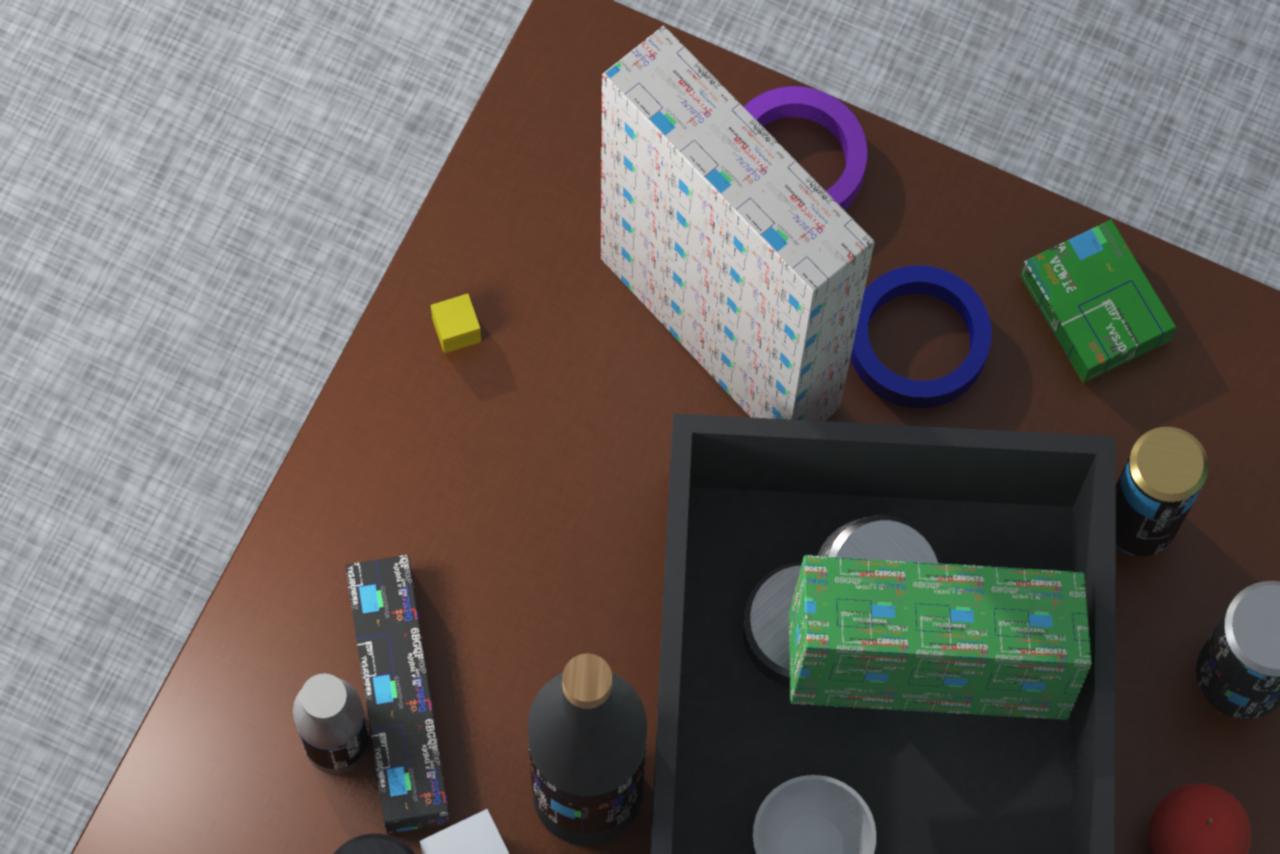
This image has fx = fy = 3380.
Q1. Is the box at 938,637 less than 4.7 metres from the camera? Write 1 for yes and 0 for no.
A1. 1

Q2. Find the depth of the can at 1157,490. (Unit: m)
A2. About 2.26 metres

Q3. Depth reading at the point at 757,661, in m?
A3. About 2.33 metres

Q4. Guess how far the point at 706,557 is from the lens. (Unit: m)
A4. About 2.38 metres

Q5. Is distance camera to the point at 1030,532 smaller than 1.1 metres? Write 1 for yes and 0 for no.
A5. 0

